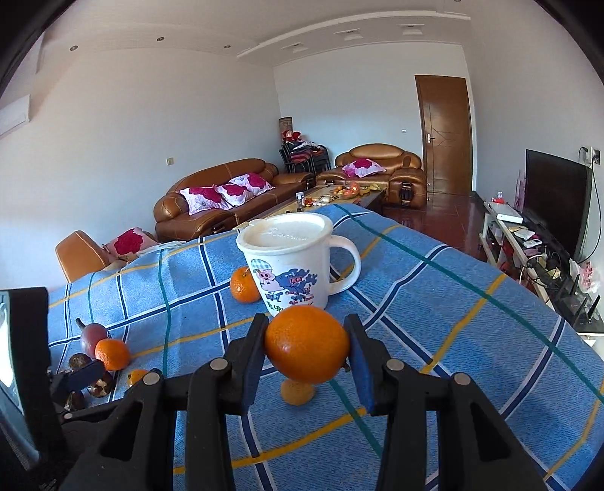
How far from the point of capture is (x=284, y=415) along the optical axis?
15.0 centimetres

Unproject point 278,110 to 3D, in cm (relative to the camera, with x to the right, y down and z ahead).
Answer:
(-50.5, -292.7, 382.8)

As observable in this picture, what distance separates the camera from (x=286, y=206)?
188.1 cm

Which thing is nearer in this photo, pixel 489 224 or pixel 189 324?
pixel 189 324

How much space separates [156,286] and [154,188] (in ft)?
8.555

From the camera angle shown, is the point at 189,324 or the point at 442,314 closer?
the point at 442,314

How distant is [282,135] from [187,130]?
5.996ft

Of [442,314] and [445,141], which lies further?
[445,141]

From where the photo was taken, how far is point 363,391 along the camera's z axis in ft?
0.228

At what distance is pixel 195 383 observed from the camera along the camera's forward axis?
61 mm

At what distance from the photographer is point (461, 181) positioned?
10.369 ft

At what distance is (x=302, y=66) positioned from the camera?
3252mm

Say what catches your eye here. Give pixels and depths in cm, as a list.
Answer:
- mug (290, 265): 20.8 cm

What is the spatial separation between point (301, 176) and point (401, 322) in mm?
3353

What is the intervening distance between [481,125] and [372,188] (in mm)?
2451

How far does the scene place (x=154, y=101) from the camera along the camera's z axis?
1.880 meters

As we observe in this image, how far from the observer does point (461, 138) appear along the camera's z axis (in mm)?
2811

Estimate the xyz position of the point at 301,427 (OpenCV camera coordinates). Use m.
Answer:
(-0.003, 0.124, 0.139)
